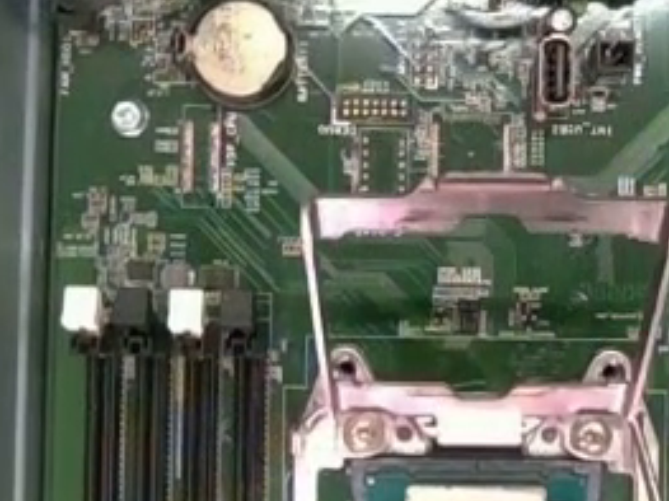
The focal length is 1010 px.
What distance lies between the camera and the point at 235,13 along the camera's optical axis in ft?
0.69

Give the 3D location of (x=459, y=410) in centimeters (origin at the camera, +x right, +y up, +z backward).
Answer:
(2.6, -3.3, -20.4)

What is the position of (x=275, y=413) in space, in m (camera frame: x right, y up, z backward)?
(-0.012, -0.034, -0.212)

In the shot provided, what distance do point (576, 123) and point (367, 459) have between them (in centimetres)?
8.2

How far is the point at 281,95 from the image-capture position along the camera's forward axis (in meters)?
0.21

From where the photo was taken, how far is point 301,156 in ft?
0.70

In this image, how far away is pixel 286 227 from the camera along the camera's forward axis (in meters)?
0.21

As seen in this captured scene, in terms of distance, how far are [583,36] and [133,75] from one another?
96 mm

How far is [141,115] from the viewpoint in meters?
0.22

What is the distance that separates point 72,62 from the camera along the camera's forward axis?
221mm

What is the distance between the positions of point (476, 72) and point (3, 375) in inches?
4.48

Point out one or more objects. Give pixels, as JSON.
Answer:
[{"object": "cpu cover", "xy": [489, 212]}]

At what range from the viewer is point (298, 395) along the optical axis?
212mm

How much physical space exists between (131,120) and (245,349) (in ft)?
0.18

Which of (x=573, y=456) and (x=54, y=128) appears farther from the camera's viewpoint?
(x=54, y=128)

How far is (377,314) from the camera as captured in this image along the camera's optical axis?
0.695ft
